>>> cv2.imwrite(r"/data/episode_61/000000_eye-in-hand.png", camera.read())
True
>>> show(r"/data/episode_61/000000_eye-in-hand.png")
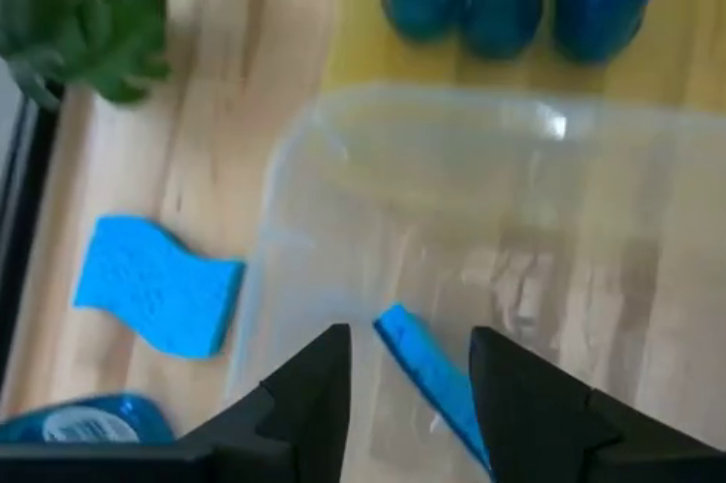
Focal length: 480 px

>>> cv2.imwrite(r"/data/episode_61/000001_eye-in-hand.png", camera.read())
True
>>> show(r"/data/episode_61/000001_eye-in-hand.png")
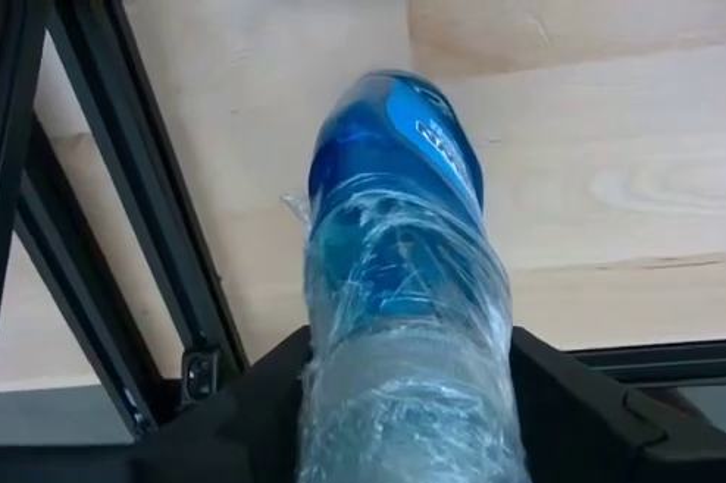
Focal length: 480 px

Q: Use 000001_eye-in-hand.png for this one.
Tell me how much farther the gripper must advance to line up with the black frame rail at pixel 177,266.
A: 4.3 inches ahead.
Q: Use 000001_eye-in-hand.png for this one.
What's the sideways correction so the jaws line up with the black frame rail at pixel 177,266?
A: Approximately 4.0 inches left.
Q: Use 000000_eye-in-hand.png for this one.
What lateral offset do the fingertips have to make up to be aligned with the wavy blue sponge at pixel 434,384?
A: Estimate: 0.6 inches right.
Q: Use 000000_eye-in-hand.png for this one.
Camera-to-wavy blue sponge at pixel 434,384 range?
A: Its depth is about 8.2 inches.
